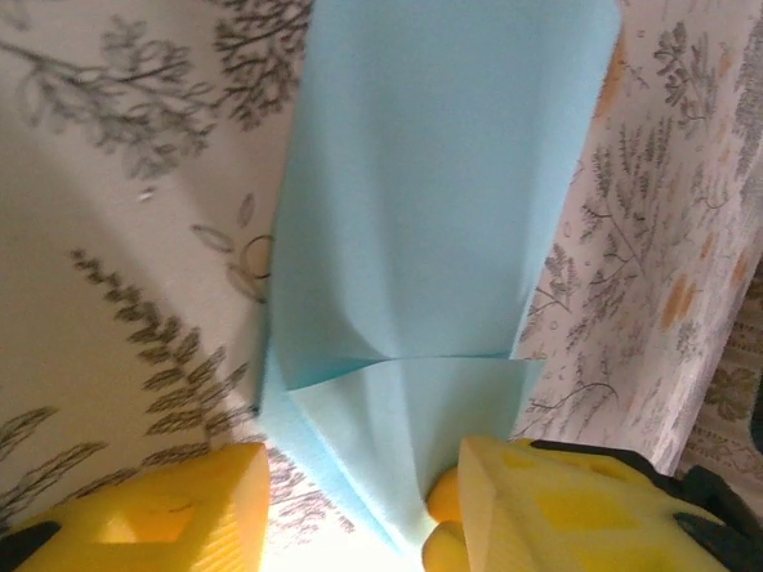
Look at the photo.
Q1. In this picture, the light-blue paper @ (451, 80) is left of the gripper or right?
A1. Right

Q2. Forward distance along the approach axis, fingertips to the light-blue paper?
A2. Approx. 4.0 centimetres

Q3. up or down in the picture so the gripper points at the light-blue paper
A3. Up

